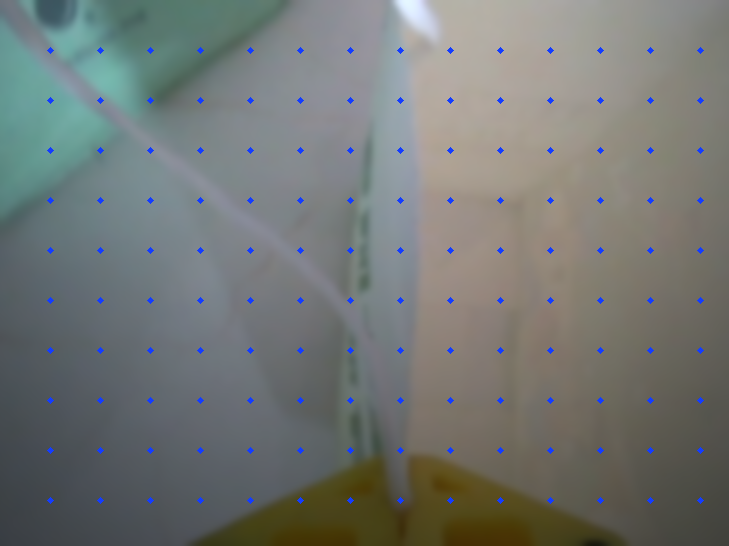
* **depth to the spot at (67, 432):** 33.3 centimeters
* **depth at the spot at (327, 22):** 37.6 centimeters
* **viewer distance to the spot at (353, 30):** 37.6 centimeters
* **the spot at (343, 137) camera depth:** 36.5 centimeters
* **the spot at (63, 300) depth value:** 34.2 centimeters
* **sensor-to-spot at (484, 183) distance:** 34.5 centimeters
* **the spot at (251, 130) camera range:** 36.2 centimeters
